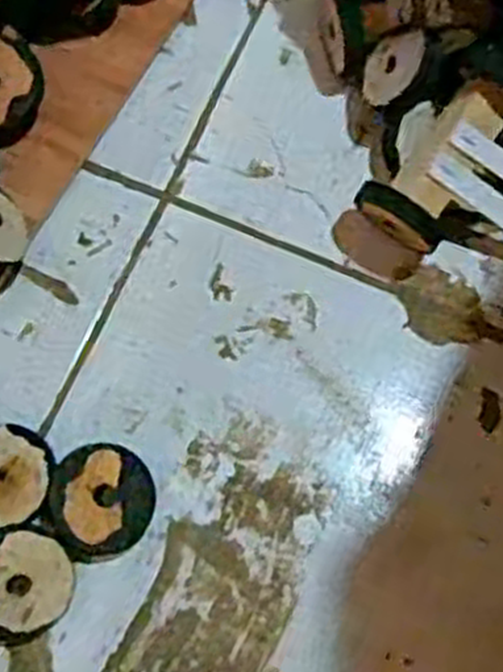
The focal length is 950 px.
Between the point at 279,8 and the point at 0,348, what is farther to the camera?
the point at 279,8

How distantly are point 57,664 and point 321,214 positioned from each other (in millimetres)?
266

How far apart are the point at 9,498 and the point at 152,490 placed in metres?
0.068

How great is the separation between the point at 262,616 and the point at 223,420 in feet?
0.315

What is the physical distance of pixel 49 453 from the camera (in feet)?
1.560

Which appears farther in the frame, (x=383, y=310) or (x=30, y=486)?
(x=383, y=310)

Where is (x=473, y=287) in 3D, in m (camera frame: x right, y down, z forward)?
(0.122, -0.027, 0.519)

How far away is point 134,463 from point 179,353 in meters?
0.064

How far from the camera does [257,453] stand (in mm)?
489

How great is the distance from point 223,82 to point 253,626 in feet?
0.988

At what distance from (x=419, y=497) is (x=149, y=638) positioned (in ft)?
0.490

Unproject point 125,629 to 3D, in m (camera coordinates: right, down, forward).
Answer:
(-0.060, 0.138, 0.464)

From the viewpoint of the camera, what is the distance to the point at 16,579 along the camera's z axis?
0.448 m

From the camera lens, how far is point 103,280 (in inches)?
20.20

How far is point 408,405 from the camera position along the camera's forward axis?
1.647ft

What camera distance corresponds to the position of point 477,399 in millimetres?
504

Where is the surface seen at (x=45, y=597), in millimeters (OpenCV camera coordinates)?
(-95, 120, 451)

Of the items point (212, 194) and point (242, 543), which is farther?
point (212, 194)

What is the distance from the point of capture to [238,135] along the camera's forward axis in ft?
1.778

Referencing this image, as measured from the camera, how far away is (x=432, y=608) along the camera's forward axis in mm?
471

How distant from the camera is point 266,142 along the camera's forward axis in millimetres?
541
